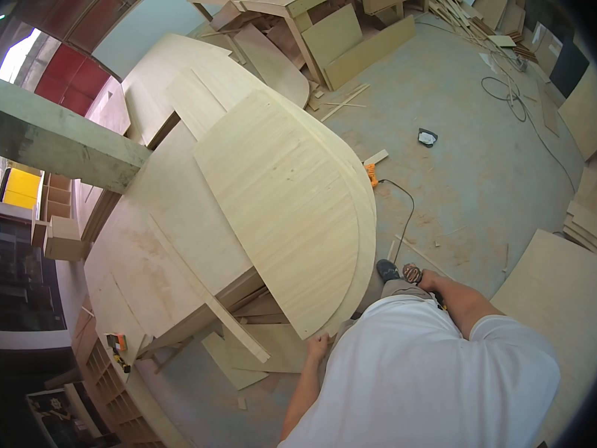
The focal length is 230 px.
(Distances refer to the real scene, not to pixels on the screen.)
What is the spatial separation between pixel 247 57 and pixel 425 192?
85.16 inches

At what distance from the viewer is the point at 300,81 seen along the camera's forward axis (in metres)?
1.63

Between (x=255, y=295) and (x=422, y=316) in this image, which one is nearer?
(x=422, y=316)

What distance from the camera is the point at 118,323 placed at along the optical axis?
53.41 inches

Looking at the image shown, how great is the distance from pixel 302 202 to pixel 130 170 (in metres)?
1.48

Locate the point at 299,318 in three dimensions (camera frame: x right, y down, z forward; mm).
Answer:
(7, 390, 892)

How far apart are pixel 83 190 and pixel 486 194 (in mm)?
4222

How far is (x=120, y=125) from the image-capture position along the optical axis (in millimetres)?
1851

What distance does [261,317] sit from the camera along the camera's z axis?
5.043ft

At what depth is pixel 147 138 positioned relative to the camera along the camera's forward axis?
1752mm

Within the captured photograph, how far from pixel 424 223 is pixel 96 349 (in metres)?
3.81

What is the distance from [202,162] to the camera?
1.18 metres

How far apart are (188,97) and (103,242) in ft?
4.98

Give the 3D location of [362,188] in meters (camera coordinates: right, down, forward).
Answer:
(0.261, -0.146, 0.907)

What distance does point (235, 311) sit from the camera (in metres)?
1.50

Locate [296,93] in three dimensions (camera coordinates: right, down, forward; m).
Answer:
(-0.001, -1.056, 1.655)

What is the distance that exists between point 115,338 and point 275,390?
1.34 metres

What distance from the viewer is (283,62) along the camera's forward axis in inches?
67.56

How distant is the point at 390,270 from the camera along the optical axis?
50.83 inches
